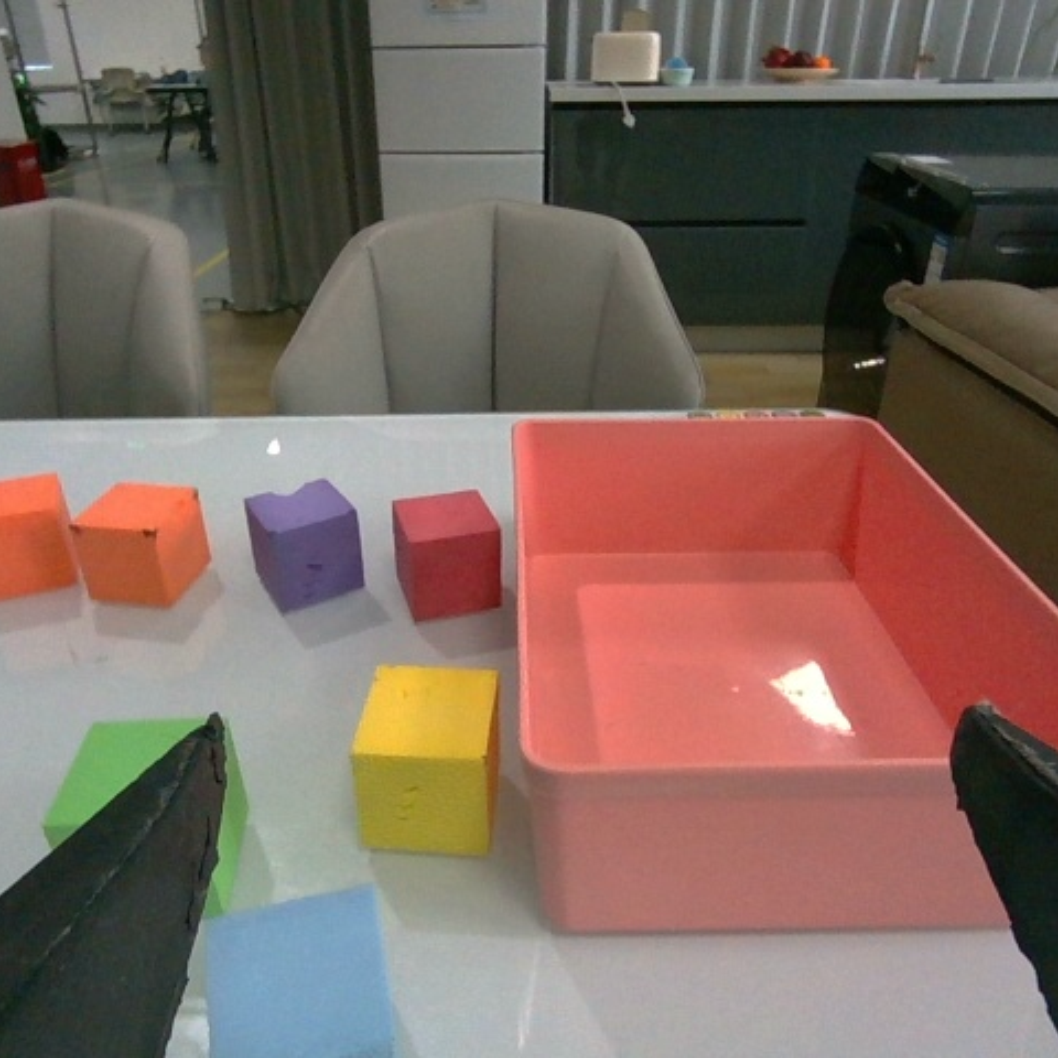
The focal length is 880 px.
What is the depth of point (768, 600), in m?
0.58
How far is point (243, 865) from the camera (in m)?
0.41
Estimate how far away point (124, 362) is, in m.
1.07
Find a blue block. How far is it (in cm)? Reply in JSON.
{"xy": [296, 968], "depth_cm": 28.9}
